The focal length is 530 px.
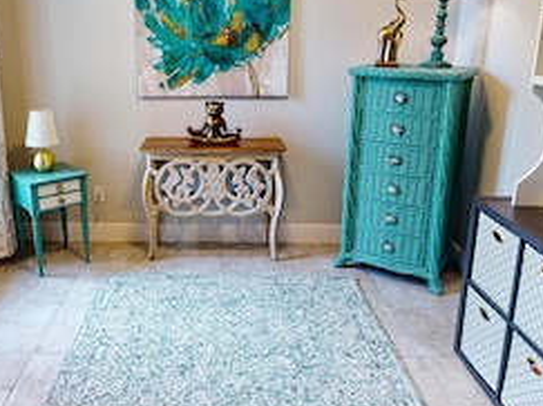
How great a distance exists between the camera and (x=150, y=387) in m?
2.08

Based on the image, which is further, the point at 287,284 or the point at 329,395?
the point at 287,284

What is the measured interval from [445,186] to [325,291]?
83cm

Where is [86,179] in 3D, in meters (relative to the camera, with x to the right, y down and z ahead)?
(-1.12, -0.15, 2.99)

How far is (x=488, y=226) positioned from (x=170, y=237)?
2.03m

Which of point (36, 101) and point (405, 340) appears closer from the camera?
point (405, 340)

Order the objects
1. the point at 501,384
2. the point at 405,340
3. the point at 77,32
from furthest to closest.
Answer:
the point at 77,32
the point at 405,340
the point at 501,384

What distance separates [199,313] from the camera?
2.64 metres

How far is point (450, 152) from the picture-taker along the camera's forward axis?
9.13ft

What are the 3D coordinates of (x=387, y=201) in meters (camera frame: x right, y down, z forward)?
(0.60, -0.02, 2.98)

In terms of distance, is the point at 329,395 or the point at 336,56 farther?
the point at 336,56

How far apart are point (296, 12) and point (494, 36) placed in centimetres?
108

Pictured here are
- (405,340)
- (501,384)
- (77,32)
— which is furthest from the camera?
(77,32)

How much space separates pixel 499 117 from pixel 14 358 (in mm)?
2620

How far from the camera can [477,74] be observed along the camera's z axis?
2.92 metres

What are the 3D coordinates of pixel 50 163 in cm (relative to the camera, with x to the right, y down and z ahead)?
(-132, -24, 294)

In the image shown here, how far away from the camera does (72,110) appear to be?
10.3 feet

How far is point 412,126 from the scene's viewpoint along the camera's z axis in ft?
9.21

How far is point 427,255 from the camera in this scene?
9.76 ft

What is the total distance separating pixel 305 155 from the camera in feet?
11.2

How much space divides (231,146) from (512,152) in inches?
57.5

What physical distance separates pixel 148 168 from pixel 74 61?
0.82 metres

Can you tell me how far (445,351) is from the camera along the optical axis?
2.47m
